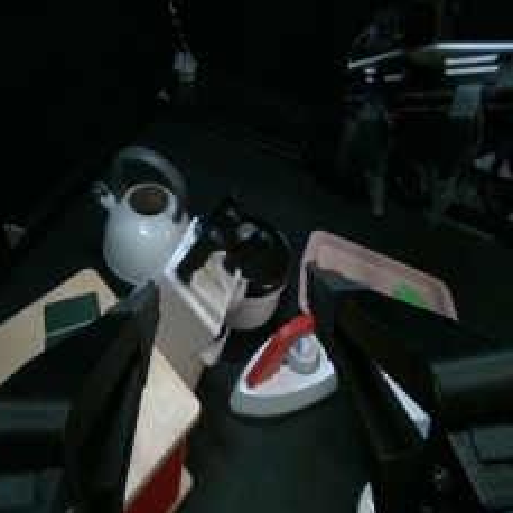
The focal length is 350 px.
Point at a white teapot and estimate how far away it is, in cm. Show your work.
Pixel: (146, 222)
Edge pixels: (108, 218), (183, 208)
Apparent span = sqrt((183 - 108)^2 + (218 - 208)^2) = 76 px
True span: about 9.0 cm
Distance from the camera = focal length * true span / apparent span = 350 * 9.0 / 76 = 41.4 cm
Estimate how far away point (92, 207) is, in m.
0.497
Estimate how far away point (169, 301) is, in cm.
28.2
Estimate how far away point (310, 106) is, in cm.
69.3
